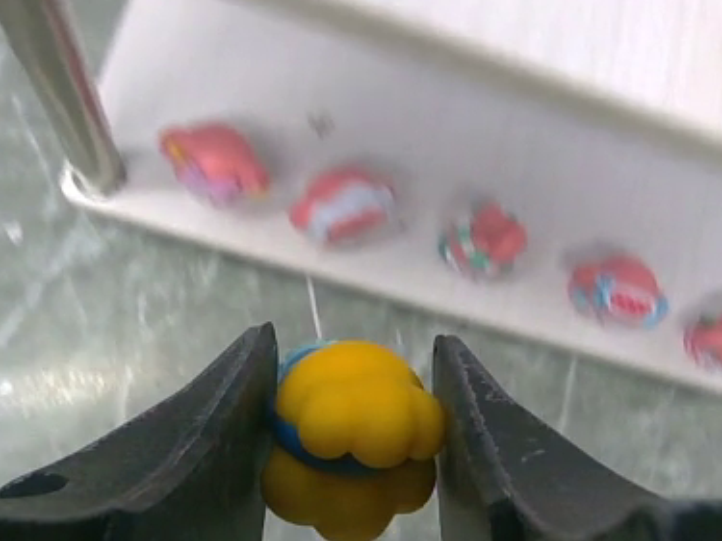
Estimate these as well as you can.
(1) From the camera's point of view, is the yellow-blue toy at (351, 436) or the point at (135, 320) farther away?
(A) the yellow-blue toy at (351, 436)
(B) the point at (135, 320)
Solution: B
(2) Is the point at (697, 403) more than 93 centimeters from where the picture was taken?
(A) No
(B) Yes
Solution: A
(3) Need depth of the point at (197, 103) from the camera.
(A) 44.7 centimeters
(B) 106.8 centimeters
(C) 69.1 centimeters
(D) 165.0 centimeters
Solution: A
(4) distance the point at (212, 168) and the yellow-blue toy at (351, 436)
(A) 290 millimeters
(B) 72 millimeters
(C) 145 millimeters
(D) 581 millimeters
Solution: A
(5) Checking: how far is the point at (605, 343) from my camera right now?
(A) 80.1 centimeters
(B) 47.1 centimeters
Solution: B
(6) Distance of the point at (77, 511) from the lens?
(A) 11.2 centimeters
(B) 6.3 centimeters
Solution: B
